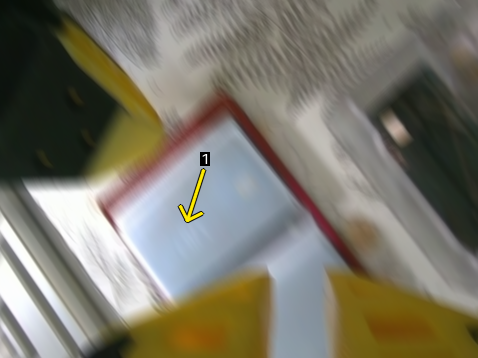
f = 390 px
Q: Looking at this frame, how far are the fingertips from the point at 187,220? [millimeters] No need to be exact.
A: 132 mm
